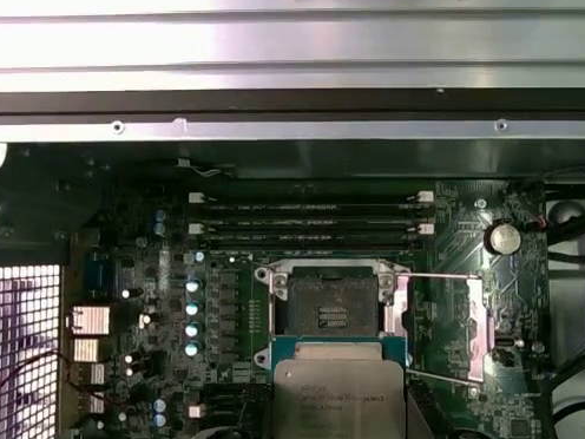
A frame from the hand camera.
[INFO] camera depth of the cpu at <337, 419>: 14.9 centimeters
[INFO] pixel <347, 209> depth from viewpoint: 31.0 centimeters
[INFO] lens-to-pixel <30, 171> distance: 20.5 centimeters
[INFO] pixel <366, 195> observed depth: 31.0 centimeters
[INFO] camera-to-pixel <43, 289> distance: 26.6 centimeters
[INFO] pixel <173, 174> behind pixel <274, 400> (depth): 14.9 centimeters
